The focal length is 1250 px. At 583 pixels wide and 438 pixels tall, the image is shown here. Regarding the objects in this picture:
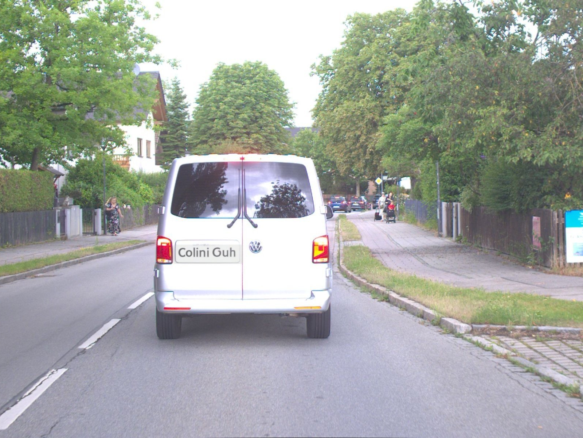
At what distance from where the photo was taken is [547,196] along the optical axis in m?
22.5

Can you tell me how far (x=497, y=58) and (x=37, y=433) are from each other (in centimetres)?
1727

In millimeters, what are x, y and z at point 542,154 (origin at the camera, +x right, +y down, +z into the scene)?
(4145, -1049, 20549)

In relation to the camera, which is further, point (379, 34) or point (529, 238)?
point (379, 34)

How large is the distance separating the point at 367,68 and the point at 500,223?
45.3 meters

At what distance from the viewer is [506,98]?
22101 millimetres

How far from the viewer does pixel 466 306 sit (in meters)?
15.8

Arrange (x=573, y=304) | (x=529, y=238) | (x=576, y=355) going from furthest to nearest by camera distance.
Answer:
(x=529, y=238)
(x=573, y=304)
(x=576, y=355)

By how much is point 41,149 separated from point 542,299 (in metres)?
26.3

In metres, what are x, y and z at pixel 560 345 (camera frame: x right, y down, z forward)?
(2.73, 1.27, 12.66)

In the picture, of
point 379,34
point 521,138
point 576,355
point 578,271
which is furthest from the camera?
point 379,34

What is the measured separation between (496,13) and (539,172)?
10.2ft

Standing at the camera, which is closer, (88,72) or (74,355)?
(74,355)

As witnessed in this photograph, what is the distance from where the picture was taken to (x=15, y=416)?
8.97 meters

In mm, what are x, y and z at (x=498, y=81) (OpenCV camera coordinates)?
(3819, -2506, 22978)

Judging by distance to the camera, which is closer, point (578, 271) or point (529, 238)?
point (578, 271)

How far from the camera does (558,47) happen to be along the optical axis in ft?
69.7

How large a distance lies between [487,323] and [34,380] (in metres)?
5.34

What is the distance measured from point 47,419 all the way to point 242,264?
12.9 ft

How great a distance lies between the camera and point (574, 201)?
21.8m

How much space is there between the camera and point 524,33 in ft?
78.0

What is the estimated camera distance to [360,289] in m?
20.5

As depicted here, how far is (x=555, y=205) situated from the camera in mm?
22476
